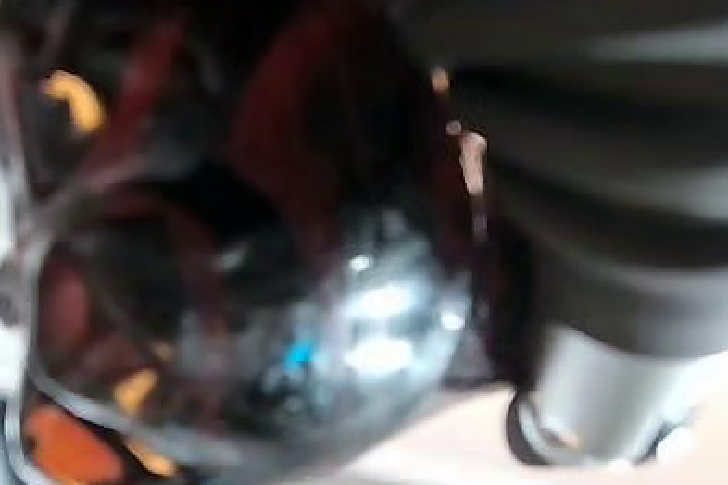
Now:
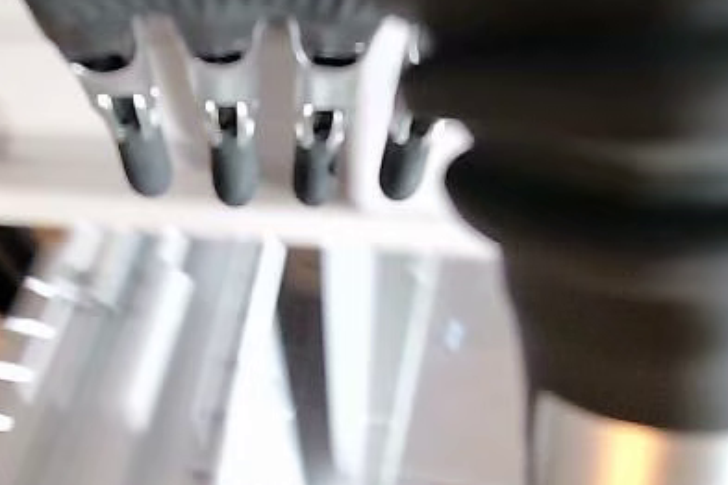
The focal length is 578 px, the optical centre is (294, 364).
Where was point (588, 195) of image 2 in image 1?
on the gripper
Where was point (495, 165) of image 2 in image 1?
on the gripper
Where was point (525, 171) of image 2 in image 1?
on the gripper
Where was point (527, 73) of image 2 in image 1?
on the gripper
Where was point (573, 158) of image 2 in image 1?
on the gripper
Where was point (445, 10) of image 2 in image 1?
on the gripper
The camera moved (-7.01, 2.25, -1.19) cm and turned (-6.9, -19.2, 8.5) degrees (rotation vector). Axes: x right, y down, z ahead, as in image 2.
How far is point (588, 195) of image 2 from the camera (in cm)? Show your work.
Same point in image 1: it moves with the camera, so can't triangulate
Estimated depth ≈ 6.5 cm
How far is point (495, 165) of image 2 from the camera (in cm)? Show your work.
Same point in image 1: it moves with the camera, so can't triangulate
Estimated depth ≈ 7.0 cm
